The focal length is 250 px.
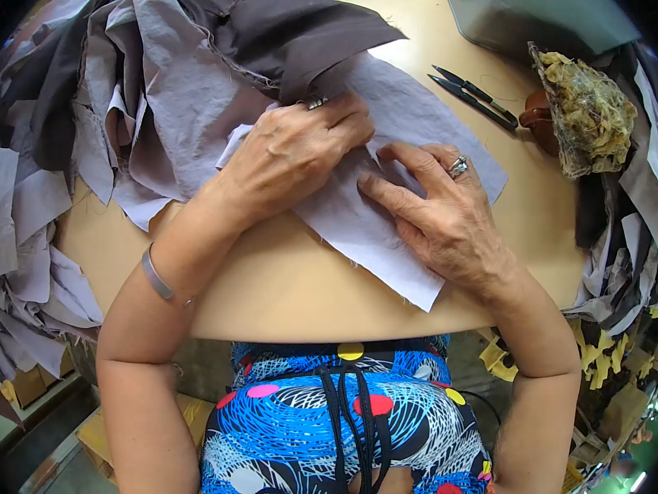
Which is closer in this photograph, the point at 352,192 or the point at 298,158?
the point at 298,158

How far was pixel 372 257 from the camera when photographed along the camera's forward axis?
19.2 cm

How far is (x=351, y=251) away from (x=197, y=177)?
5.56 inches

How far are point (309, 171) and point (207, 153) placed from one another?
0.102m

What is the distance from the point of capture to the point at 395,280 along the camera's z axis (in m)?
0.183

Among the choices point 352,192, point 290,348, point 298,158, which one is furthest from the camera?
point 290,348

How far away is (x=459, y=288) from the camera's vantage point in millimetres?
203

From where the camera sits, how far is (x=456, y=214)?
0.149 m

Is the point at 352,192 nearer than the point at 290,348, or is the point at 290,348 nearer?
the point at 352,192

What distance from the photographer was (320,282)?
20.3 cm

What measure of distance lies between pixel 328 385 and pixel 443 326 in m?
0.118

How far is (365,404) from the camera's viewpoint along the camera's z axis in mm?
158

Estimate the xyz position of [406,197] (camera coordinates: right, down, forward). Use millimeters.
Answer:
(52, -33, 161)

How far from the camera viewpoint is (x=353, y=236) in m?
0.197

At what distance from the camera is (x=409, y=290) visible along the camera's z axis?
181 millimetres

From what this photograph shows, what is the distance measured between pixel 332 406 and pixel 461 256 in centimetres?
14.1

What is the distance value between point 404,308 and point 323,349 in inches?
3.75

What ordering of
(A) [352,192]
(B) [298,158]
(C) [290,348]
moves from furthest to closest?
(C) [290,348]
(A) [352,192]
(B) [298,158]

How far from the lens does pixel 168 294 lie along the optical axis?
0.152 meters

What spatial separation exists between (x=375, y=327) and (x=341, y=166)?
0.137 m

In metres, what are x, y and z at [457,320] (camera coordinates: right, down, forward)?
(0.120, 0.067, 0.206)

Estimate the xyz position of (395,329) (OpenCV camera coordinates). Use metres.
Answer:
(0.059, 0.073, 0.210)
